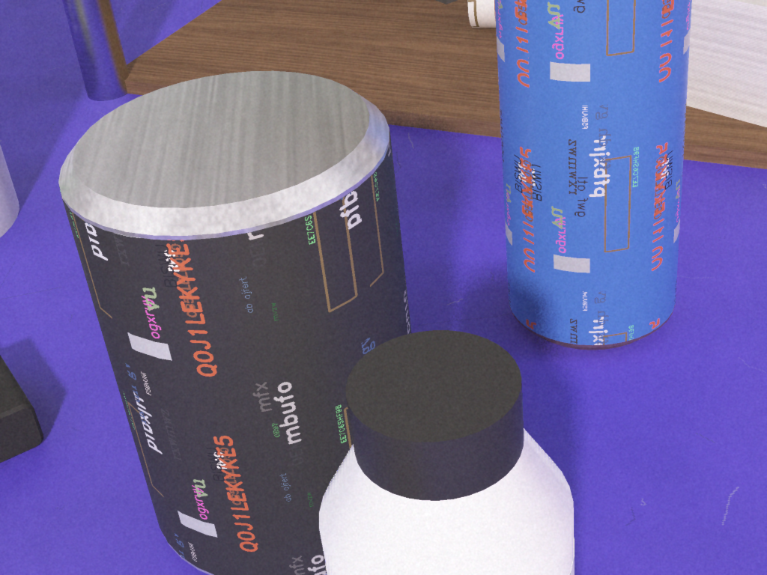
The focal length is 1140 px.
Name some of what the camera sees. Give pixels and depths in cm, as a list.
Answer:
- can [240,298]: 23.2 cm

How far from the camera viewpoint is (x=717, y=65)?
44.8cm

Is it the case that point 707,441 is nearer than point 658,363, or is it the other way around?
point 707,441

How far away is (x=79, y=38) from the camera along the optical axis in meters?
0.533

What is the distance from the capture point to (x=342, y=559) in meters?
0.199

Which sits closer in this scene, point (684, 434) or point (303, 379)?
point (303, 379)

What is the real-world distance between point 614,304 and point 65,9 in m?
0.318

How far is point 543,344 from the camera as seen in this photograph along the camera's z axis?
357mm

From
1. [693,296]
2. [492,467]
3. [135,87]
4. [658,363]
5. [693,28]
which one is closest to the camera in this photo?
[492,467]

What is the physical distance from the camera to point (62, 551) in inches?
11.93

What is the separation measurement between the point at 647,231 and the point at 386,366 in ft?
0.497

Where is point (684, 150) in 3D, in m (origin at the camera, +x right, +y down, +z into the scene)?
(0.117, -0.054, 0.443)

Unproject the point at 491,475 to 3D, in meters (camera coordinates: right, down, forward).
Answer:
(0.018, 0.031, 0.189)

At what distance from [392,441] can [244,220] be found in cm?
6.3

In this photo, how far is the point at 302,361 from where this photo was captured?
24.5 centimetres

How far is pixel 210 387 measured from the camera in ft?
0.806

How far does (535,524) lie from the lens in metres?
0.195
